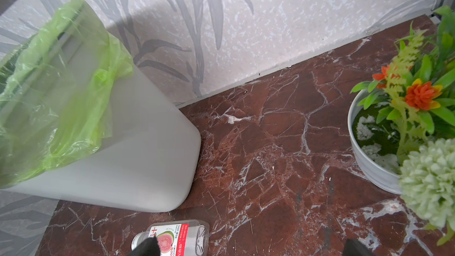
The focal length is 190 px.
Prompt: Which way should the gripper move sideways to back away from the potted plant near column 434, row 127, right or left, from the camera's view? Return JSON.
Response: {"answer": "left"}

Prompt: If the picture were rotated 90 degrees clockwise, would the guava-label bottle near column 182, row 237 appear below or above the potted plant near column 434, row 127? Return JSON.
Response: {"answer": "above"}

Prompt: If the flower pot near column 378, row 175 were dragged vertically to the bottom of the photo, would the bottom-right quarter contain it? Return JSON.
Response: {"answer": "yes"}

